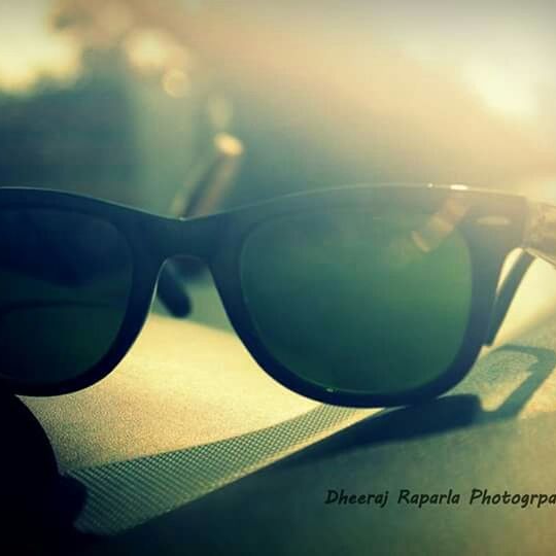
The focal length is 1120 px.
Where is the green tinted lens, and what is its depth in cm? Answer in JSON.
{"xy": [359, 297], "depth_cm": 25.4}
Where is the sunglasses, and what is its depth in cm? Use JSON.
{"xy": [268, 278], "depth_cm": 26.6}
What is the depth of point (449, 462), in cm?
20.1
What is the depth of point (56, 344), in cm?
25.7
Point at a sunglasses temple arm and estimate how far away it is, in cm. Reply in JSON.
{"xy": [533, 246], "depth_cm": 25.0}
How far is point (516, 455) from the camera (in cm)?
20.1
